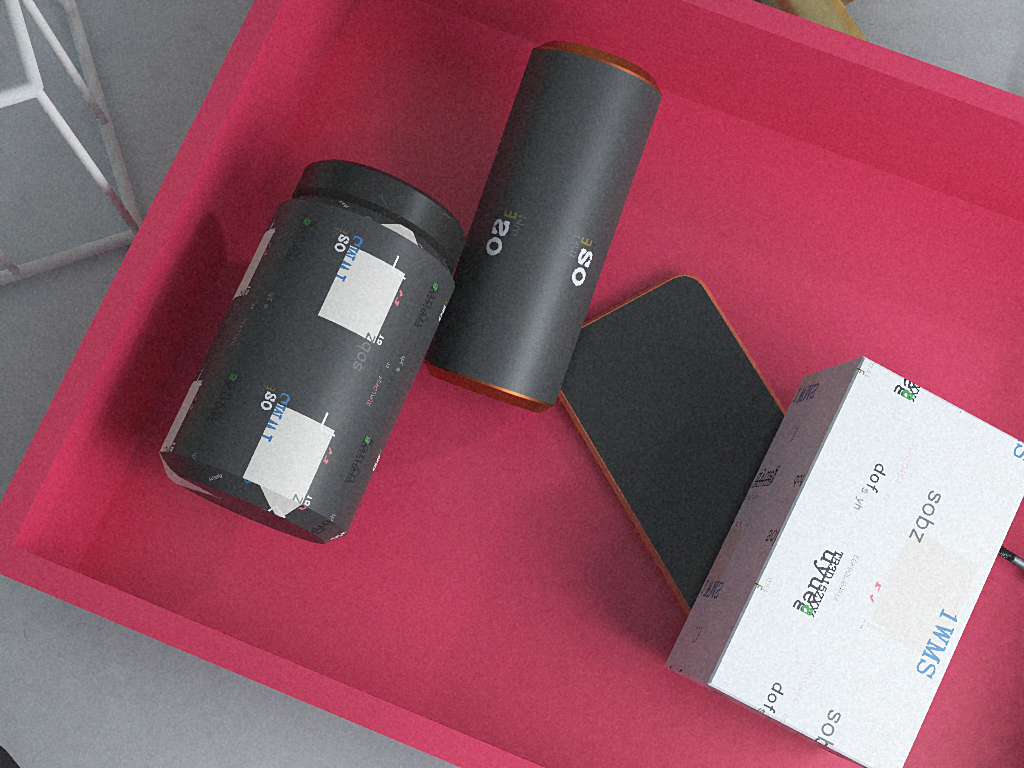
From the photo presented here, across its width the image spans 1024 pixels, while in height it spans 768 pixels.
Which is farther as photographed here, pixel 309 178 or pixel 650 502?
pixel 650 502

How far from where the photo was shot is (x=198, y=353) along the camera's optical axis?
1.809ft

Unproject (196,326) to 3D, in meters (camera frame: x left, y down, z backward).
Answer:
(0.129, -0.024, -0.554)

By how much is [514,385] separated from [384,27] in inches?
7.45

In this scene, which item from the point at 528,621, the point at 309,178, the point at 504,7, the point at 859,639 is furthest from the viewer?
the point at 504,7

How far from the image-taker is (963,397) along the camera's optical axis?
21.62 inches

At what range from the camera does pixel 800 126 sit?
0.567m

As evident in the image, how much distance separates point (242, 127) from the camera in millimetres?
521

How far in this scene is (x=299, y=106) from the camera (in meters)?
0.577

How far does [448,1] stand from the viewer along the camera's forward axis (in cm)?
58.4

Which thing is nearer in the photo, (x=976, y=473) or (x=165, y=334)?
(x=976, y=473)

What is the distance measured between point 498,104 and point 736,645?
0.258 metres

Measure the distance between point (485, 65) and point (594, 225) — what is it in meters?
0.122

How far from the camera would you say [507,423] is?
1.788ft

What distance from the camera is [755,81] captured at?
0.547 meters

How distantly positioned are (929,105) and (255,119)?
0.852 ft

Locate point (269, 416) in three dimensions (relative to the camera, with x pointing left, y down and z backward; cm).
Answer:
(8.1, 1.1, -45.0)
